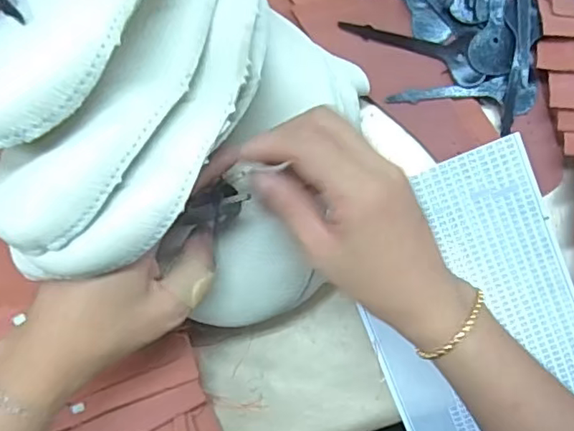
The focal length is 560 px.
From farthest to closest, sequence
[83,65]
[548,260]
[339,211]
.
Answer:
[548,260] > [339,211] > [83,65]

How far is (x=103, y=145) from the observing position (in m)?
0.269

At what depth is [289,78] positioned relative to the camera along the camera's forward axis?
0.340 meters

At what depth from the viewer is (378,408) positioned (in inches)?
15.69

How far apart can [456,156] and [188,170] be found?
0.204 meters

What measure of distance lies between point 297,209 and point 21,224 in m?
0.123

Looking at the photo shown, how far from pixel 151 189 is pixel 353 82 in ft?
0.542

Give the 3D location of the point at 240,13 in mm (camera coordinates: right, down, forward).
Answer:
(-20, -99, 301)

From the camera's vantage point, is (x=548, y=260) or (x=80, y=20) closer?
(x=80, y=20)

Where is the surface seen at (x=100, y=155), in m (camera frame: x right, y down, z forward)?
(-0.077, -0.024, 0.269)

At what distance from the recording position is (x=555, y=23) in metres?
0.368

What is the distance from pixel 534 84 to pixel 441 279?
0.600 ft

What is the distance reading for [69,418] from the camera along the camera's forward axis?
1.279 ft

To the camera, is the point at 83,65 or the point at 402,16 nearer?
the point at 83,65

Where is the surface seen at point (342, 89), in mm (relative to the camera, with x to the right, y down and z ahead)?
(39, -80, 369)

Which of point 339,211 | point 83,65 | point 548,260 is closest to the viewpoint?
point 83,65

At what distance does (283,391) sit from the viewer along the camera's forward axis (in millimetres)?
410

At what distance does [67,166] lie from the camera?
0.892ft

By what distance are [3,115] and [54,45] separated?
0.034 metres

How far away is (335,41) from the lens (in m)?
0.406

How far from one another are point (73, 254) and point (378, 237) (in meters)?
0.142

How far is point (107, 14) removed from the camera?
0.838ft

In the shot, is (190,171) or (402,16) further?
(402,16)
